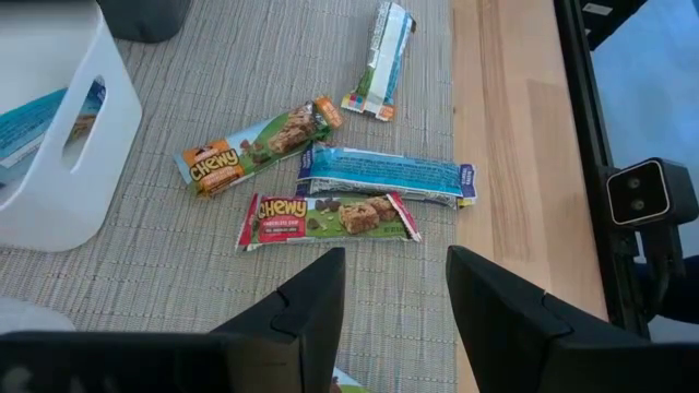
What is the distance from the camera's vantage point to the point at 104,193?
21.5 centimetres

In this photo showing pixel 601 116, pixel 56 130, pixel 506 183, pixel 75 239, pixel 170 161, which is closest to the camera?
pixel 56 130

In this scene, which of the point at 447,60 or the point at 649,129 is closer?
the point at 447,60

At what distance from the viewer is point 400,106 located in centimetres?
29.6

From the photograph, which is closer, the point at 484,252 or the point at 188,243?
the point at 188,243

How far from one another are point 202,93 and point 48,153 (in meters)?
0.126

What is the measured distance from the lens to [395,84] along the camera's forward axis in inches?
11.99

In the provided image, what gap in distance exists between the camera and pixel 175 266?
0.221 m

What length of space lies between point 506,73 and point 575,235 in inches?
6.36

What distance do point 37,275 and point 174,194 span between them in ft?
0.284

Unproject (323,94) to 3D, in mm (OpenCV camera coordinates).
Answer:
(-23, -86, 287)

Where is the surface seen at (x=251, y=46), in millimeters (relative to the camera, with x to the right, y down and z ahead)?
(-84, -128, 292)

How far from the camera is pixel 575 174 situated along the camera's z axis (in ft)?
1.007

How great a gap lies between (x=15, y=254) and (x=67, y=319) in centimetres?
5.2

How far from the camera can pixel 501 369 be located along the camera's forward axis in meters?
0.071

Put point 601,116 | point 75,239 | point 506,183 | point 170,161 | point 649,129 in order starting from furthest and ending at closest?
point 649,129 > point 601,116 > point 506,183 > point 170,161 > point 75,239

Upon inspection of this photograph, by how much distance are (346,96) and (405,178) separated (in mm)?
86

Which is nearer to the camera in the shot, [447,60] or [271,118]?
[271,118]

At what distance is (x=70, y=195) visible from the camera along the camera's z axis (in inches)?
7.18

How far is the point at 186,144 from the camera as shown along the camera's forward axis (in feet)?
0.823

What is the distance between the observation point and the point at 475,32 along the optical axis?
1.148ft

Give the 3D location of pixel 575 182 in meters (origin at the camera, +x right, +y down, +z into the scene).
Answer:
(0.192, -0.015, 0.303)

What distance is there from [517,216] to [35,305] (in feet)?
1.064
